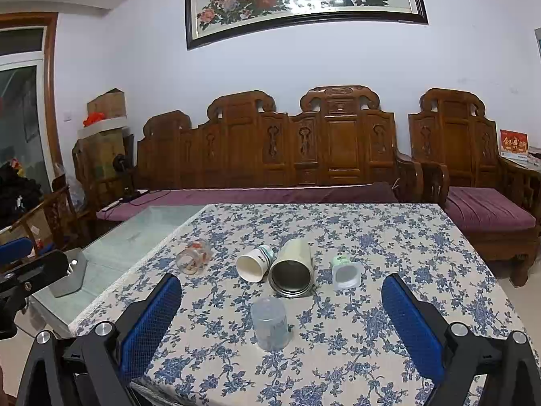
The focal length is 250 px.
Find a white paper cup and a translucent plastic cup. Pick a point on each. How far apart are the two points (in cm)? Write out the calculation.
White paper cup: at (252, 266), depth ≈ 55.1 cm
Translucent plastic cup: at (268, 315), depth ≈ 35.4 cm
Offset in the image plane ≈ 5.5 cm
Depth offset = 55.1 - 35.4 = 19.7 cm
Straight-line distance = √(offset in the image plane² + depth offset²) = √(5.5² + 19.7²) = 20.5 cm
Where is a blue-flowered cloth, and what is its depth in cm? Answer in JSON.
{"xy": [346, 380], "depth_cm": 29.7}
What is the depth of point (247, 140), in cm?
169.2
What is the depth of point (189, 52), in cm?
161.9
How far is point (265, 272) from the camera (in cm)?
59.0
